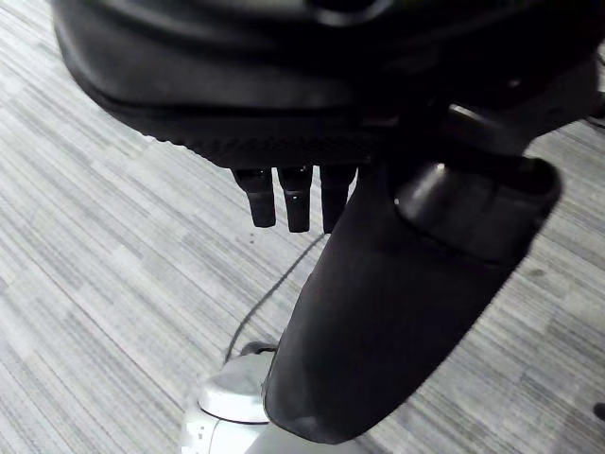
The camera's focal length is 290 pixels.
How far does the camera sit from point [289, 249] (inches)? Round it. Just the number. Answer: 24
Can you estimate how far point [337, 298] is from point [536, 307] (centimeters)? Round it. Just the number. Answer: 66
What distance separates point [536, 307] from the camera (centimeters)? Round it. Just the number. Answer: 56
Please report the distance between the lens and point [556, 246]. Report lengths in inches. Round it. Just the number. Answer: 24
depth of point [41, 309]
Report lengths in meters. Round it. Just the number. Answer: 0.60
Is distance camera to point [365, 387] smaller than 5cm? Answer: no
